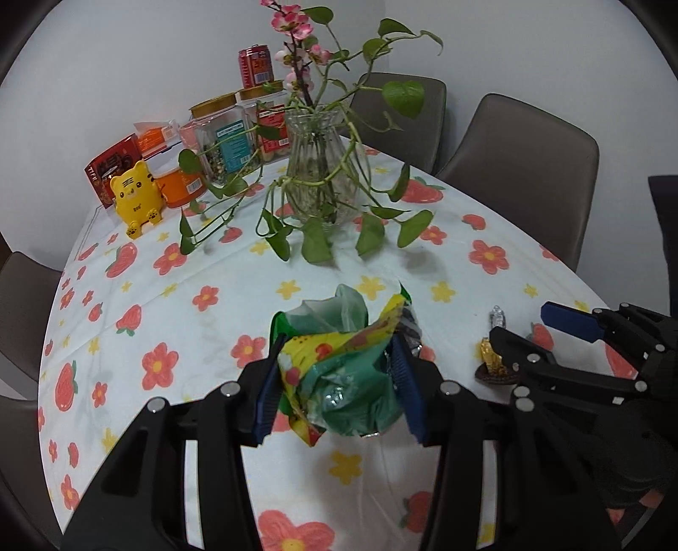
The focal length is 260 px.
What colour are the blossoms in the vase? The blossoms are pink.
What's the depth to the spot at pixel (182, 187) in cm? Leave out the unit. 40
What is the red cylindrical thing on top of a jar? A drink can
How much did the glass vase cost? Can't tell from the photo
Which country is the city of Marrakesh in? Marrakesh is in Morocco.
